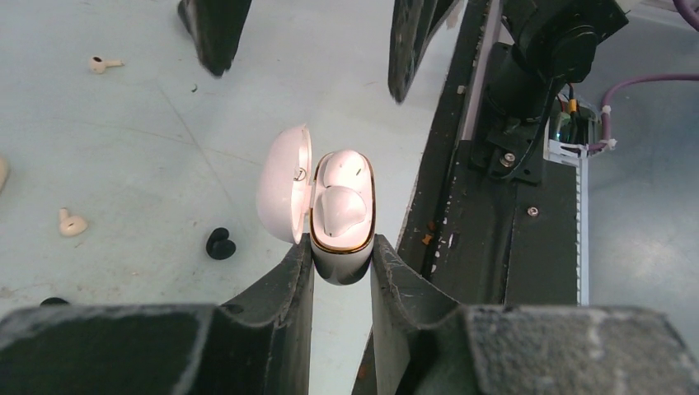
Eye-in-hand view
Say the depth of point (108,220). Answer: Approx. 29.5 cm.
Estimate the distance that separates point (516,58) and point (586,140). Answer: Approx. 12.7 cm.
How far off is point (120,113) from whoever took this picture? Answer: Approx. 35.2 cm.
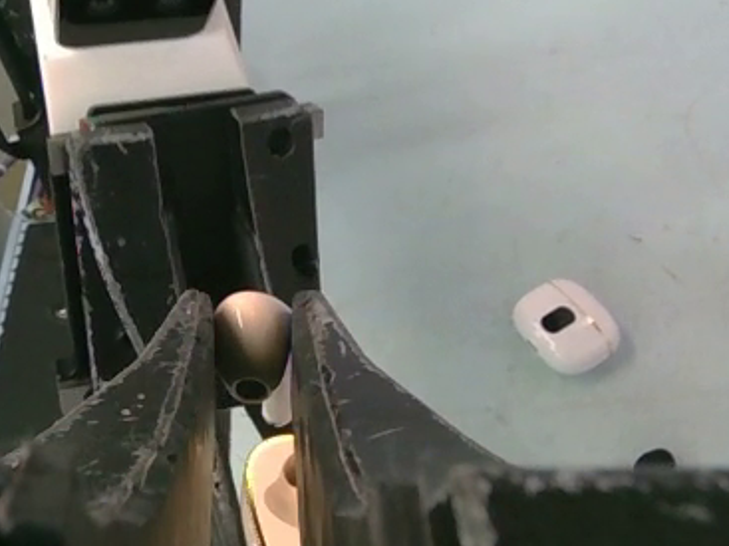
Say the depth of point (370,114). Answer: Approx. 62.2 cm.
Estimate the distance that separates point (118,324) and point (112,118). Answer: Approx. 5.8 cm.
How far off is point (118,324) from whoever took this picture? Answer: Approx. 23.6 cm.
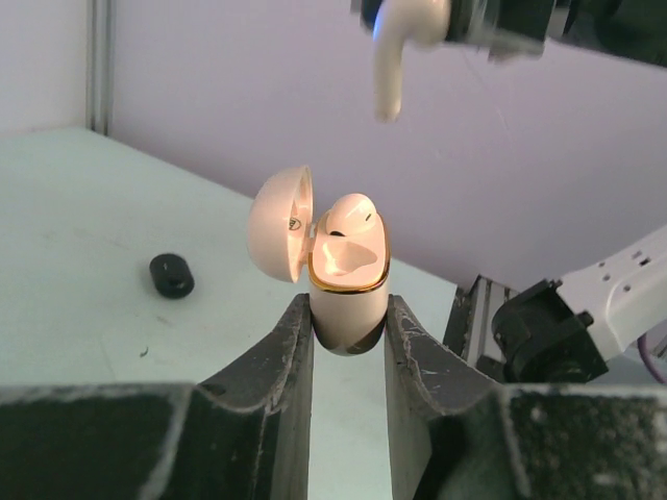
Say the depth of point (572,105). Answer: Approx. 56.9 cm.
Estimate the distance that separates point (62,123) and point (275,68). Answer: Approx. 38.8 cm.
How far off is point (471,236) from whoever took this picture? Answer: Approx. 68.6 cm.
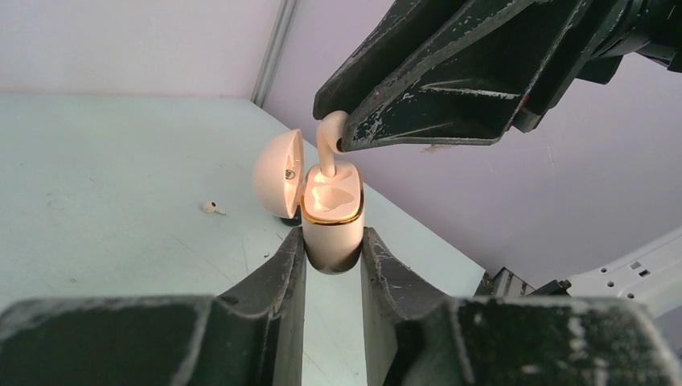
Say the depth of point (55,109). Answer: Approx. 52.6 cm.
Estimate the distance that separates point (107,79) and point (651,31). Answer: Approx. 74.4 cm.
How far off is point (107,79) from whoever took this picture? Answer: Approx. 61.8 cm.
